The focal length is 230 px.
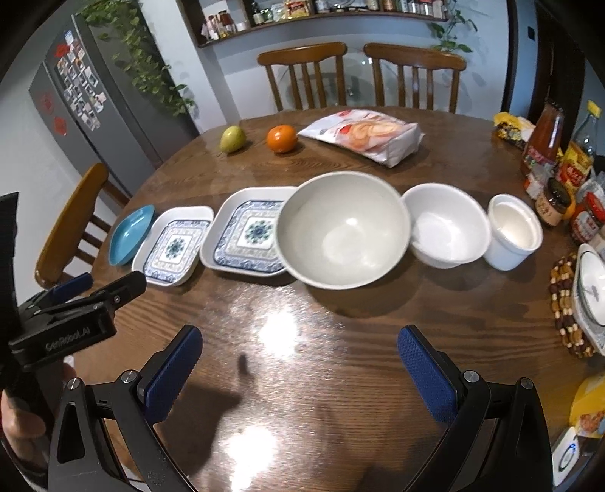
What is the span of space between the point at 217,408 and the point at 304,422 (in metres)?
0.10

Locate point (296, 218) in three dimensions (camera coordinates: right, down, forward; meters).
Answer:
(-0.005, -0.049, 0.278)

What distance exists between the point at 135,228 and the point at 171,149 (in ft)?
3.41

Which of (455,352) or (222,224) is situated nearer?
(455,352)

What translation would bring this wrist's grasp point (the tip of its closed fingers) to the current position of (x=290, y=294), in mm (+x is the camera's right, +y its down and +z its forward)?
(-12, 5, 141)

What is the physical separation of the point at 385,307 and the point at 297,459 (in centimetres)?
18.8

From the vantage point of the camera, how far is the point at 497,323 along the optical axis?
19.1cm

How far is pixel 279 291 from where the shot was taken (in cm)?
27.4

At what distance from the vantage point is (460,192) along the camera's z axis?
23.7 centimetres

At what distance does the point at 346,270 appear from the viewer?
26.3 cm

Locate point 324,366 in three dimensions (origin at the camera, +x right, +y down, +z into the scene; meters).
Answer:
(0.024, 0.109, 0.219)

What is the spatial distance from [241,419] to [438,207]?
349 mm

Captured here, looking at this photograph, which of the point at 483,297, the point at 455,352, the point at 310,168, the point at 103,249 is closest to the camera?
the point at 455,352

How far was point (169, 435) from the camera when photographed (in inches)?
7.65

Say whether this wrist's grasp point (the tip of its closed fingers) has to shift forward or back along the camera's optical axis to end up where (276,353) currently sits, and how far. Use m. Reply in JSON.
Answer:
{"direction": "forward", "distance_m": 0.106}

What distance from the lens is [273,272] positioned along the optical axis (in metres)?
0.29

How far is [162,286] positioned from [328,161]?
13.82 inches

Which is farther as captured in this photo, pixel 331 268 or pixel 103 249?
pixel 103 249

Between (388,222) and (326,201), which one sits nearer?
(388,222)

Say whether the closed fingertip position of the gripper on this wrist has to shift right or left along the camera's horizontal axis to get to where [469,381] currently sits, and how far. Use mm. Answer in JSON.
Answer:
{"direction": "right", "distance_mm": 62}

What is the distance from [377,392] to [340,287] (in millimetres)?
113

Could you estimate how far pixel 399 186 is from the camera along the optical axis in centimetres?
32.6

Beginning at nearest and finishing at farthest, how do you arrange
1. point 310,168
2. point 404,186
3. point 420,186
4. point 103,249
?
point 420,186 < point 404,186 < point 310,168 < point 103,249

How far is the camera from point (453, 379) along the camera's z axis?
0.06 m

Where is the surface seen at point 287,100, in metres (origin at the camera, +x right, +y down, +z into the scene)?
(-0.077, -0.958, 1.174)

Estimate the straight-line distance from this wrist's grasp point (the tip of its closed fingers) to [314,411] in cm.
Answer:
13.2

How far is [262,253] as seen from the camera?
1.006 feet
